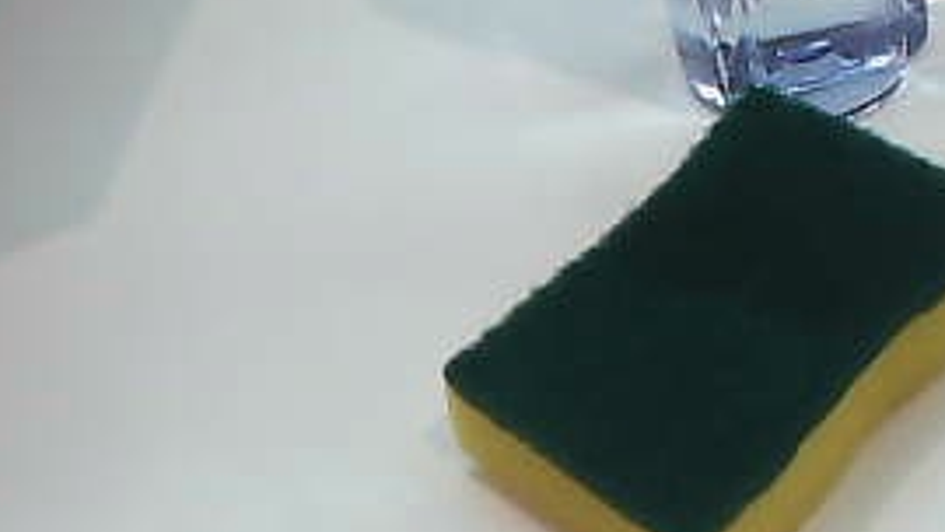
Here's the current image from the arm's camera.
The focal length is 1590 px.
Turned upside down by a half turn, would the image show the sponge in its left half? Answer: Yes
If this photo were rotated 90 degrees clockwise, would the sponge end up nearer the top or bottom? Answer: Bottom
